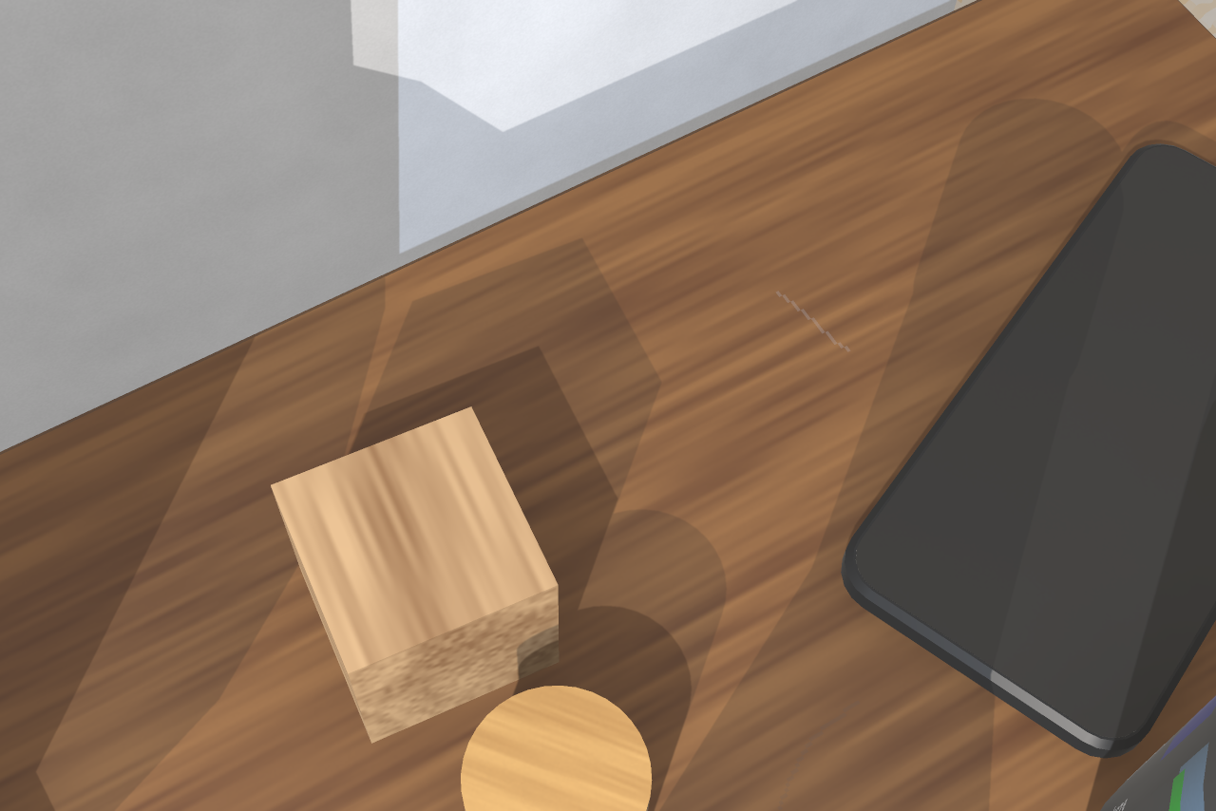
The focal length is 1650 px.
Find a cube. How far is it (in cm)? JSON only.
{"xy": [422, 572], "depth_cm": 29.7}
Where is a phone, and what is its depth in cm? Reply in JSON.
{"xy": [1073, 478], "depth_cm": 34.5}
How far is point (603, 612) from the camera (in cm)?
33.7
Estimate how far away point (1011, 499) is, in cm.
34.3
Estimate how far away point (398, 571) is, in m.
0.297
